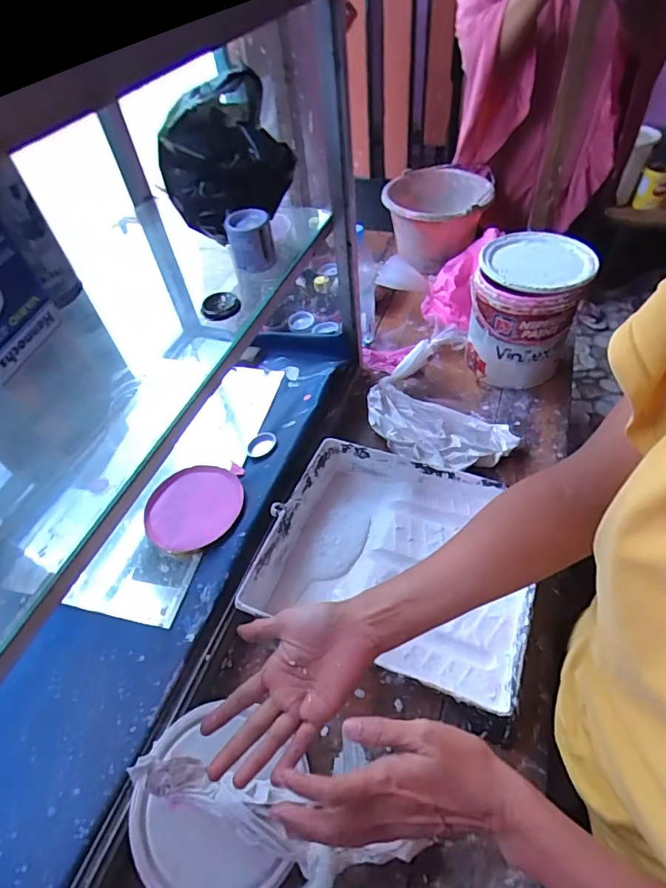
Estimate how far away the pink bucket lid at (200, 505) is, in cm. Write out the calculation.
Endpoints: (145, 509), (242, 509)
Actual size: about 15.0 cm
Size in pixels = 242 - 145 = 97 px
Focal length: about 470 px
Distance from the camera = focal length * actual size / size in pixels = 470 * 15.0 / 97 = 72.7 cm
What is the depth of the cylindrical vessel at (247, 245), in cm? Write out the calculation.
Endpoints: (244, 209), (255, 274)
Actual size: about 8.4 cm
Size in pixels = sqrt((255 - 244)^2 + (274 - 209)^2) = 66 px
Distance from the camera = focal length * actual size / size in pixels = 470 * 8.4 / 66 = 59.8 cm
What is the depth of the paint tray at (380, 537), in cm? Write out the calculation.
Endpoints: (271, 507), (531, 614)
Actual size: about 38.6 cm
Size in pixels = sqrt((531 - 271)^2 + (614 - 507)^2) = 281 px
Distance from the camera = focal length * actual size / size in pixels = 470 * 38.6 / 281 = 64.6 cm
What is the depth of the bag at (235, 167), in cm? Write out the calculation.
Endpoints: (207, 81), (271, 218)
Actual size: about 18.9 cm
Size in pixels = sqrt((271 - 207)^2 + (218 - 81)^2) = 151 px
Distance from the camera = focal length * actual size / size in pixels = 470 * 18.9 / 151 = 58.8 cm
